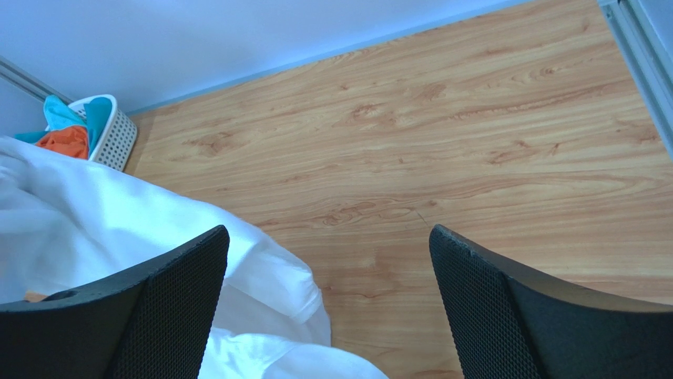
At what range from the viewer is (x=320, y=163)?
1.831 ft

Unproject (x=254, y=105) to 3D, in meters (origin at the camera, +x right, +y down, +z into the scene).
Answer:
(-0.159, -0.170, 0.689)

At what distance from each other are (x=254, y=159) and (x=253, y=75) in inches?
8.84

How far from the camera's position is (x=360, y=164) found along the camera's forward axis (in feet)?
1.73

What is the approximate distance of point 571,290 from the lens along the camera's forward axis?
0.08 meters

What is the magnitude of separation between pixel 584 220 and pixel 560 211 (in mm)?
25

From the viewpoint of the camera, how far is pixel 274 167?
0.59m

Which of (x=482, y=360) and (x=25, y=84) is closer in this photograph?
(x=482, y=360)

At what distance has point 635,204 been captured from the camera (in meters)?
0.37

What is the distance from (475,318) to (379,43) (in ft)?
2.01

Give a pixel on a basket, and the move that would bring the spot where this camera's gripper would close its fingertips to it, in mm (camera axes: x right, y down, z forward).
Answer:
[119, 135], offset (-466, -134, 587)

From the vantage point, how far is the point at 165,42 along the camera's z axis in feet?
2.26

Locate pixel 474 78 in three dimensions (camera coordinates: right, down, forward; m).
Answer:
(0.218, -0.168, 0.517)

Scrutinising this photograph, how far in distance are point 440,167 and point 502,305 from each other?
1.344ft

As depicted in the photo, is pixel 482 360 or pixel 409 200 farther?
pixel 409 200

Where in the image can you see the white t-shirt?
(119,229)

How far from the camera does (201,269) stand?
0.12 metres

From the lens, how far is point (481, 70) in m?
0.52

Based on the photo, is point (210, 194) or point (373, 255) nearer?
point (373, 255)
